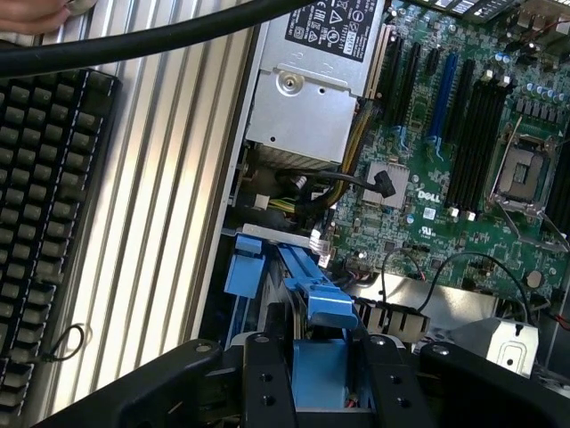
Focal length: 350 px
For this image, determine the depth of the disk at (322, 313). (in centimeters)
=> 12.2cm
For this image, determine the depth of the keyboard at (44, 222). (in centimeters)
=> 33.0cm
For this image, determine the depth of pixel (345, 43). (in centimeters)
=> 21.5cm
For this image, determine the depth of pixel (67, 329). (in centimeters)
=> 37.2cm
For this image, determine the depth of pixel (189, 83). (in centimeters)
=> 36.9cm
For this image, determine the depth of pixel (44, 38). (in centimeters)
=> 34.4cm
